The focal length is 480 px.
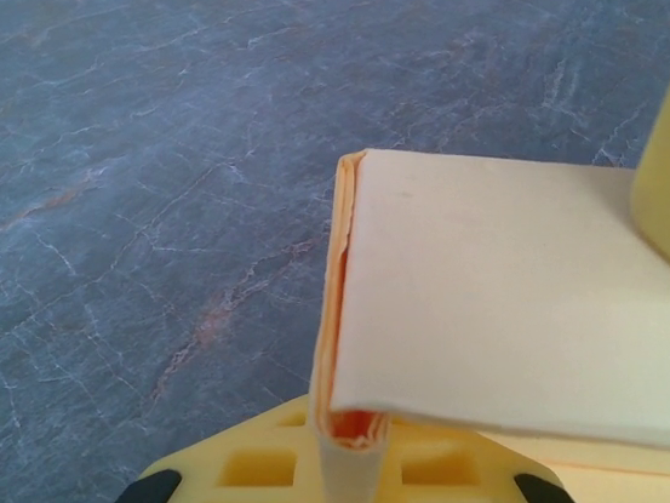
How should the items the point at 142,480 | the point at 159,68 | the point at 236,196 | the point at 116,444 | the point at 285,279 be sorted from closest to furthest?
the point at 142,480, the point at 116,444, the point at 285,279, the point at 236,196, the point at 159,68

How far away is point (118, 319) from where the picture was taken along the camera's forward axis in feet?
0.55

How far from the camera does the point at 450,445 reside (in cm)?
7.1

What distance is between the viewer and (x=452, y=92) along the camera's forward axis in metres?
0.26

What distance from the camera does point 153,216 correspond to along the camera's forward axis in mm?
200

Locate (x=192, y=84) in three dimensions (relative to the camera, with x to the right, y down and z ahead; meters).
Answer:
(-0.081, -0.095, 0.268)

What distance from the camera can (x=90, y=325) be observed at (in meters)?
0.17

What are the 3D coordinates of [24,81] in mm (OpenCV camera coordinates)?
(-178, -97, 272)

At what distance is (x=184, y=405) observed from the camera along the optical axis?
0.482ft

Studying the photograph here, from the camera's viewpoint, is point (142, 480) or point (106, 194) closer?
point (142, 480)

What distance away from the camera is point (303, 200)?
20.6 cm

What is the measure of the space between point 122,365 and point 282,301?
0.06 m

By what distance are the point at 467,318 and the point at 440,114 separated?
0.22m

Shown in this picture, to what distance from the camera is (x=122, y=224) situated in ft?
0.65

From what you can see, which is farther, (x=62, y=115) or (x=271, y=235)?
(x=62, y=115)

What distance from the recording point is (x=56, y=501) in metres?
0.13

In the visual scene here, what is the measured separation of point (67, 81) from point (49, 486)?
226 mm

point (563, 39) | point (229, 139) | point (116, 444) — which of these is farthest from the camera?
point (563, 39)

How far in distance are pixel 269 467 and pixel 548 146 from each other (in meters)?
0.21

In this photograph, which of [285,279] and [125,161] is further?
[125,161]

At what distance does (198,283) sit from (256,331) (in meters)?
0.03

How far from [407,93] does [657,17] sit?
211mm

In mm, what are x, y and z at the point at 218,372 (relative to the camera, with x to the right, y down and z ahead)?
(-37, 39, 154)
